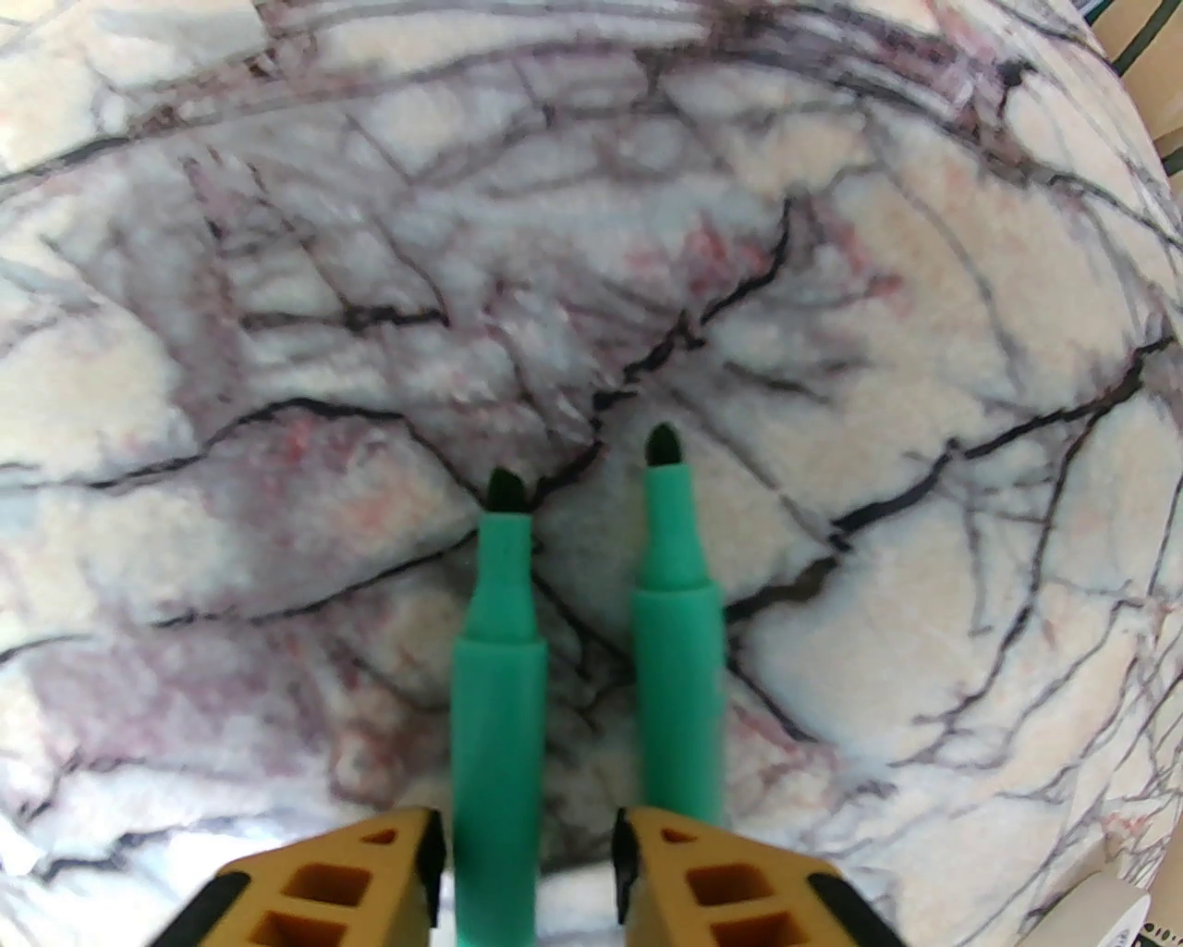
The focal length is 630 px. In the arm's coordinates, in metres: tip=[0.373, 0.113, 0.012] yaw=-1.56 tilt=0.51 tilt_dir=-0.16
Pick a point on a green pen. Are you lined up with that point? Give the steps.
Green pen: pixel (498, 664)
Where the gripper would land: (546, 786)
Gap right in the picture ≈ -0.008 m
Gap up in the picture ≈ 0.021 m
Picture right, in the arm's axes = (cos(yaw), sin(yaw)) = (cos(-1.56), sin(-1.56)) = (0.011, -1.000)
Picture up, in the arm's axes = (-sin(yaw), cos(yaw)) = (1.000, 0.011)
Move = gap right × picture right + gap up × picture up = -0.008 × (0.011, -1.000) + 0.021 × (1.000, 0.011) = (0.021, 0.008) m
Target = tip + move = (0.373, 0.113) + (0.021, 0.008) = (0.394, 0.121) m
Length of the move = √(0.021² + 0.008²) = 0.022 m
Lined up (within 0.02 m)? 0.022 ≥ 0.02, so no
